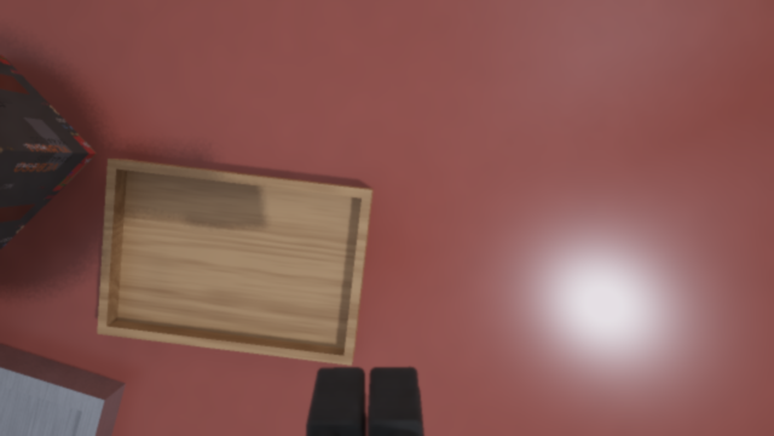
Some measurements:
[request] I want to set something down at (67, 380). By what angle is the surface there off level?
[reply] 89°
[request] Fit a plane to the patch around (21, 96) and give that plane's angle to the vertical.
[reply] 0°
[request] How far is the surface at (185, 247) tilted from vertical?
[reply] 90°
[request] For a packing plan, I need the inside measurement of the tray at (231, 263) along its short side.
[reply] 6 cm
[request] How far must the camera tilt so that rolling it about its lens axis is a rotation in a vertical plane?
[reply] 84°
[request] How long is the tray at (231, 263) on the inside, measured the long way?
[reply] 10 cm
